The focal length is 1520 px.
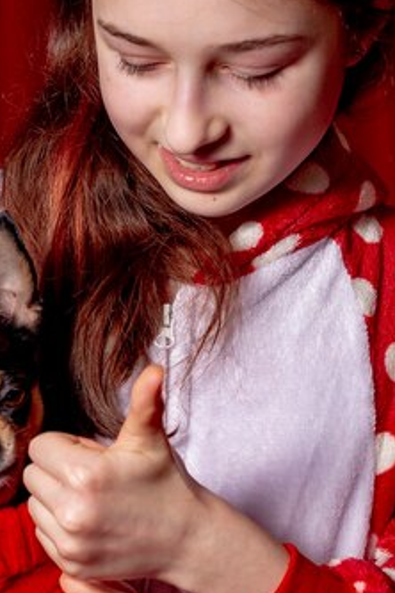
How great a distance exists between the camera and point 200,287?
1182mm

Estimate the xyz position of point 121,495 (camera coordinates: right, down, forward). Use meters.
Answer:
(-0.05, 0.13, 0.97)

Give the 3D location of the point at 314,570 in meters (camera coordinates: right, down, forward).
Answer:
(0.08, 0.18, 1.03)

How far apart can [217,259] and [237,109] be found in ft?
0.52

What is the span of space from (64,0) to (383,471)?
452 mm

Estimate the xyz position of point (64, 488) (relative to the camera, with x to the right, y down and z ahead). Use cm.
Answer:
(-8, 12, 96)

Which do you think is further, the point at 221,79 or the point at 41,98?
the point at 41,98

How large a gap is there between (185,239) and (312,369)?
0.14 metres

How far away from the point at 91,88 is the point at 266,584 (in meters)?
0.44

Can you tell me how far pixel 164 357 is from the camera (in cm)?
118

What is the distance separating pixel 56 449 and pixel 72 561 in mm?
74

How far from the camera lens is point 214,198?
1.09 metres

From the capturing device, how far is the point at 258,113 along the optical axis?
3.45ft

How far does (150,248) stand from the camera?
120 cm

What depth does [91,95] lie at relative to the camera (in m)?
1.23

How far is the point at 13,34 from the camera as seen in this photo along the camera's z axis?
183 cm

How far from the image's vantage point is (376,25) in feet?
3.75

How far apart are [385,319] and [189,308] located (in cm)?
16

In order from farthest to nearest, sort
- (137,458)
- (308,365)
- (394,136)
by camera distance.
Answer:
(394,136)
(308,365)
(137,458)

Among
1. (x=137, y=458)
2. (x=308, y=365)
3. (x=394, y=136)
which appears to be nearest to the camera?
(x=137, y=458)

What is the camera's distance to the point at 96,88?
1224mm

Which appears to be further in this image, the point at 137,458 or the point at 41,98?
the point at 41,98

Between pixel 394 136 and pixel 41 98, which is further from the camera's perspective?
pixel 394 136
